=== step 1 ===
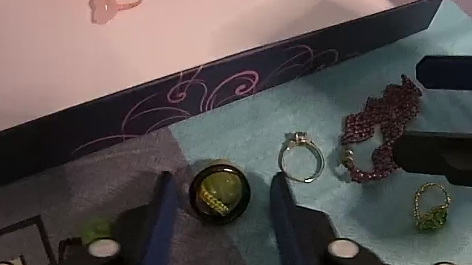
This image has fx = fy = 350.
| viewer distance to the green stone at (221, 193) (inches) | 4.7 |
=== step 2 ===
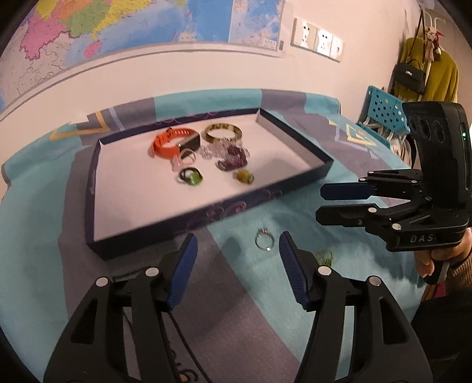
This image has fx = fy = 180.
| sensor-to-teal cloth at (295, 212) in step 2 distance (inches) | 7.6 |
